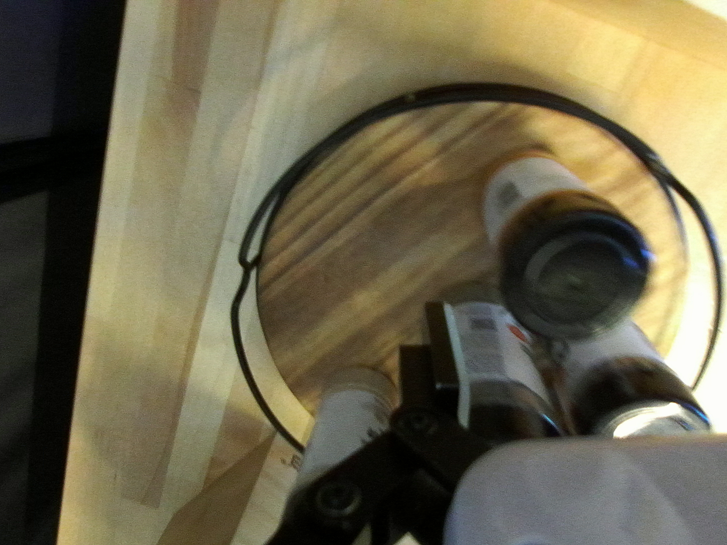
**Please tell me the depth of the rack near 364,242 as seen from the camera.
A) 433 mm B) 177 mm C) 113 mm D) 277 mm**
D)

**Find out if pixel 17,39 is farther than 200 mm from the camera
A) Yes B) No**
A)

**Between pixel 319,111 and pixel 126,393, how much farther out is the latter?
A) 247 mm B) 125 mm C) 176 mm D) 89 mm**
D)

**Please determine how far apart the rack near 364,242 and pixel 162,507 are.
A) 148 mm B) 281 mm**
B)

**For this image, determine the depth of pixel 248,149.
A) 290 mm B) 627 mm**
A)

